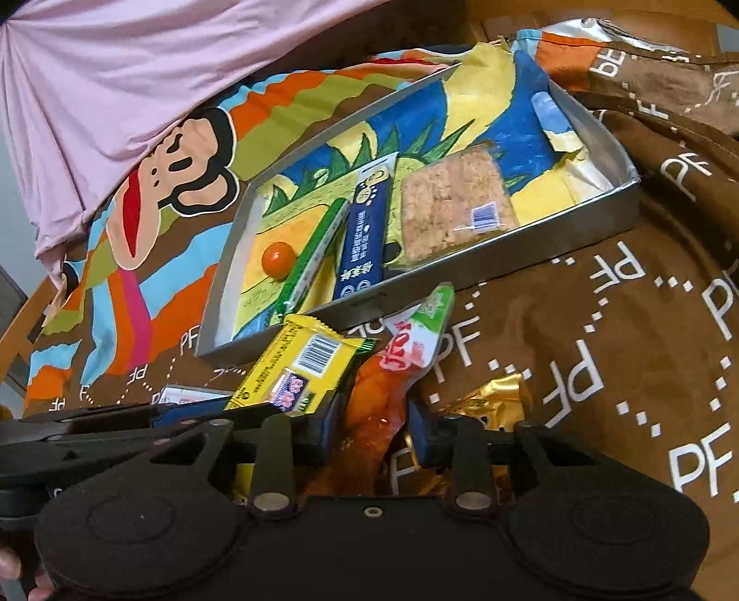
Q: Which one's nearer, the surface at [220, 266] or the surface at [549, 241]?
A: surface at [549, 241]
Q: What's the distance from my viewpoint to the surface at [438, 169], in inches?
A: 9.4
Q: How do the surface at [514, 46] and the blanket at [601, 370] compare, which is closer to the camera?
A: blanket at [601, 370]
